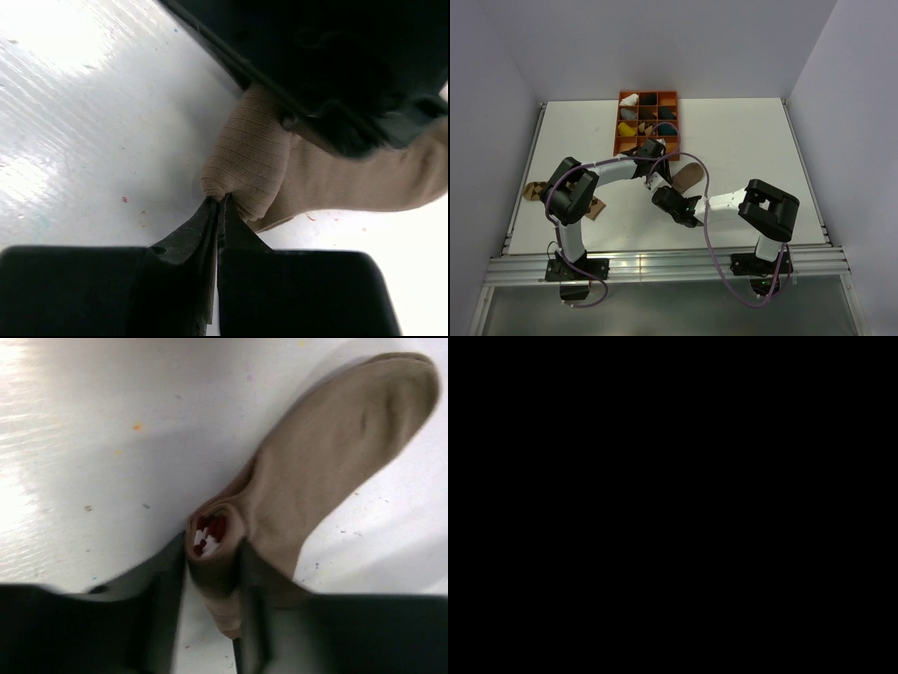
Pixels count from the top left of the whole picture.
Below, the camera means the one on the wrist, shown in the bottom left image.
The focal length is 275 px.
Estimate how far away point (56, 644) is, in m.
0.034
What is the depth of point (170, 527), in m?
0.148
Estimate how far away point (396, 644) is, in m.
0.031
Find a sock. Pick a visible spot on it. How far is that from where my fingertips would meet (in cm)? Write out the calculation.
Where the fingertips would meet: at (211, 540), depth ≈ 14.9 cm
Sock: at (336, 457), depth ≈ 16.8 cm
Ahead = object depth - fingertip depth = 16.8 - 14.9 = 1.9 cm
Right of the fingertips ≈ 7.6 cm
Down from the fingertips ≈ -4.9 cm
Straight-line distance = √(ahead² + right² + down²) = √(1.9² + 7.6² + (-4.9)²) = 9.2 cm
